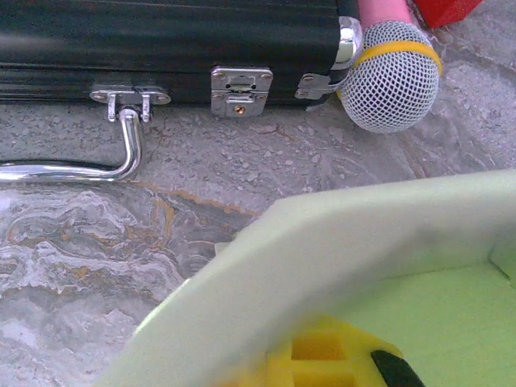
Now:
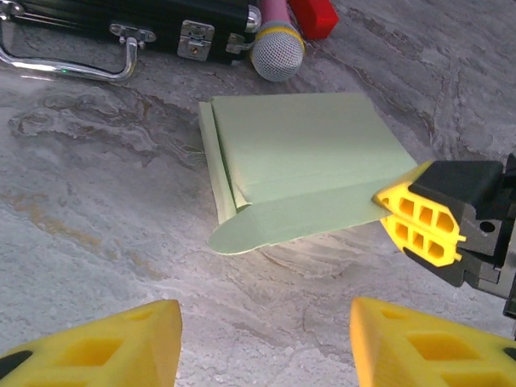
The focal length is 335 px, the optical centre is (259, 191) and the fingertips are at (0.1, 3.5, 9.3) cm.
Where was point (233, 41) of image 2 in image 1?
[309, 84]
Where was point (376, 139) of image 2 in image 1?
out of view
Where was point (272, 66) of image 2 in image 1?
[382, 112]
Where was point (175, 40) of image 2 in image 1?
[206, 94]
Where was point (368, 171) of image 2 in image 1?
out of view
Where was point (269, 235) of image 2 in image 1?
out of view
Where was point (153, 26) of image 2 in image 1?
[164, 82]
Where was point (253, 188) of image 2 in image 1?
out of view
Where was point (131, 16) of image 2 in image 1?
[123, 75]
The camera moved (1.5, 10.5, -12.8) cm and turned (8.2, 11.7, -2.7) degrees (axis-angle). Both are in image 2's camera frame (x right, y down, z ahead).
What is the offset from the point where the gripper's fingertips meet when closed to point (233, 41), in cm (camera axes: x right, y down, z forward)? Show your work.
Match in image 1: (309, 84)
Lens distortion: small
Without the rotation = (309, 84) rotated by (-8.2, -11.7, 2.7) degrees = (243, 137)
Parallax in y = 137 - 41 = 96 px
Pixels from centre = 137 - 191 = -54 px
Depth = (focal length * move down - pixels from centre * move ahead) / parallax = (335 * 10.5 - (-54) * (-12.8)) / 96 = (3517.5 - 691.2) / 96 = 2826.3 / 96 = 29.4 cm
Right of the camera: about -2.3 cm
Down from the camera: about -13.4 cm
Offset = (right, down, depth) - fingertips = (-2.3, -13.4, 29.4) - (0.1, 3.5, 9.3) = (-2.4, -16.9, 20.1) cm
Between the fingers? no
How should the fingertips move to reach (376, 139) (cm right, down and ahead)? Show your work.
Match in image 1: out of view, so can't triangulate
Estimated depth: about 27.3 cm
Right of the camera = (x - centre x) * depth / focal length = (376 - 259) * 27.3 / 335 = 9.5 cm
Down from the camera = (y - centre y) * depth / focal length = (139 - 191) * 27.3 / 335 = -4.2 cm
Offset = (right, down, depth) - fingertips = (9.5, -4.2, 27.3) - (0.1, 3.5, 9.3) = (9.4, -7.7, 18.0) cm
Between the fingers? no
